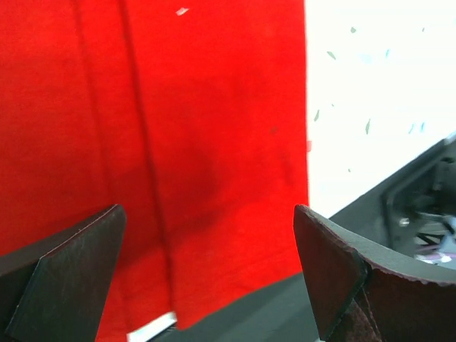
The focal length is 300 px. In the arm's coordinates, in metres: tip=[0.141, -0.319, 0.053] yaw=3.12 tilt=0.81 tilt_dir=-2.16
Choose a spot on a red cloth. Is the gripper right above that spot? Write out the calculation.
Red cloth: pixel (116, 99)
Going straight down, the gripper lands at: (180, 193)
Gap right in the image ≈ -0.034 m
Gap up in the image ≈ 0.054 m
Image right, in the arm's axes = (cos(yaw), sin(yaw)) = (cos(3.12), sin(3.12)) = (-1.000, 0.022)
Image up, in the arm's axes = (-sin(yaw), cos(yaw)) = (-0.022, -1.000)
Move = gap right * image right + gap up * image up = -0.034 * (-1.000, 0.022) + 0.054 * (-0.022, -1.000) = (0.033, -0.055) m
Target = tip + move = (0.141, -0.319) + (0.033, -0.055) = (0.174, -0.374) m
Length of the move = sqrt(0.033^2 + (-0.055)^2) = 0.064 m
Lined up (within 0.02 m)? 0.064 >= 0.02, so no
